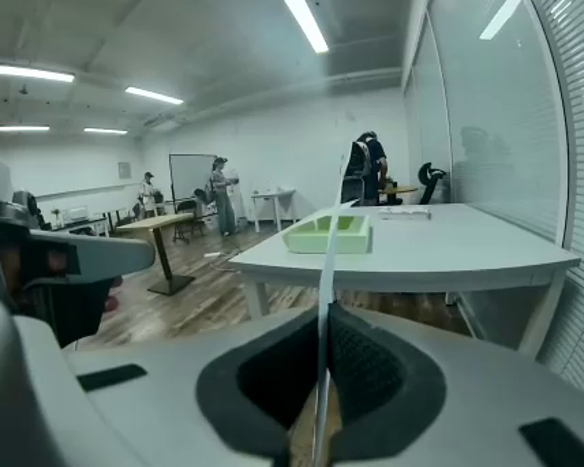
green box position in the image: 351,243
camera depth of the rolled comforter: no rolled comforter visible
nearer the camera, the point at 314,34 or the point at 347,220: the point at 347,220
